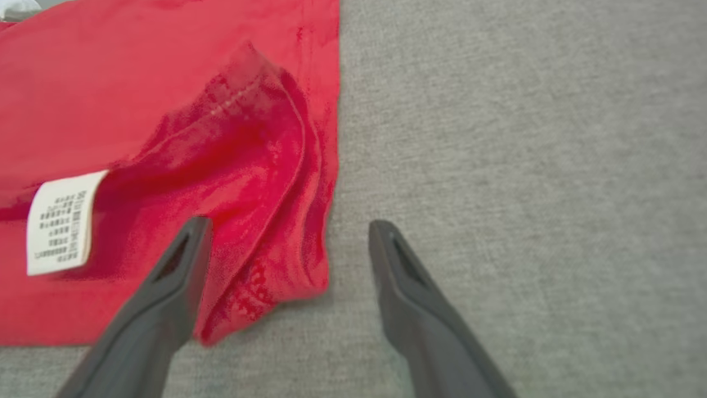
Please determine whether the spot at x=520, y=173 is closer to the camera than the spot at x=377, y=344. no
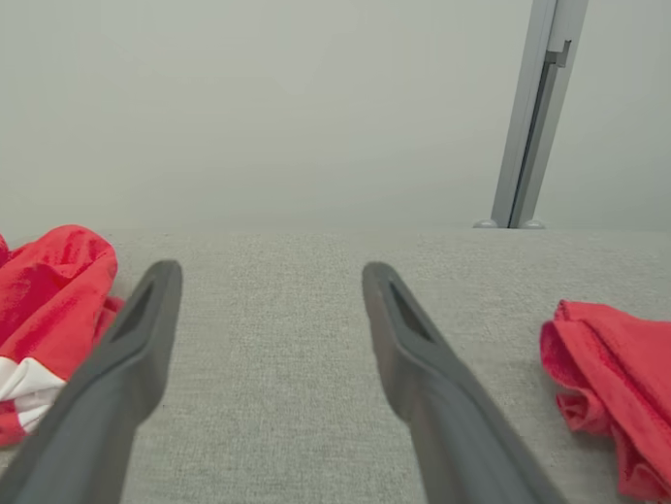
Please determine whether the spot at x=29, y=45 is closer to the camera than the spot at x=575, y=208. yes
